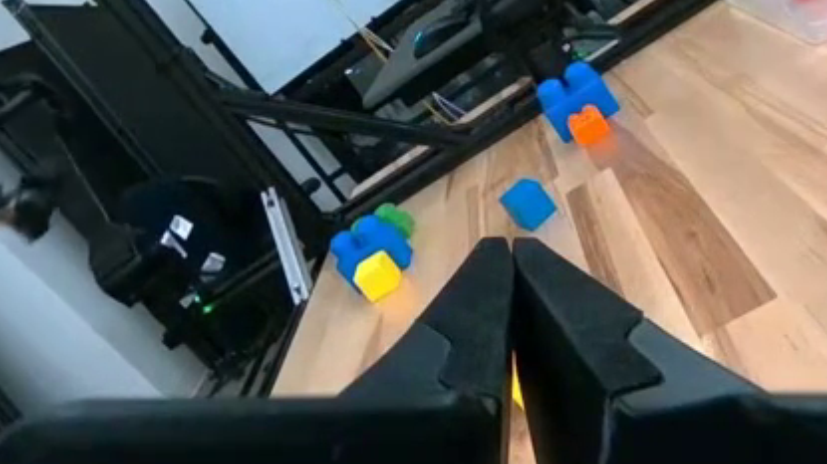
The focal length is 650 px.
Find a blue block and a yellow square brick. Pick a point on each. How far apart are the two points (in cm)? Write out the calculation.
Blue block: pixel (564, 98), depth ~ 64.1 cm
Yellow square brick: pixel (377, 273), depth ~ 59.7 cm
Difference in the image plane ~ 24.4 cm
Depth difference = 64.1 - 59.7 = 4.4 cm
Total distance = sqrt(difference in the image plane**2 + depth difference**2) = sqrt(24.4**2 + 4.4**2) = 24.8 cm
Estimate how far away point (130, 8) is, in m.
0.709
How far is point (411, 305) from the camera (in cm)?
55.1
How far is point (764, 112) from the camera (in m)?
0.462
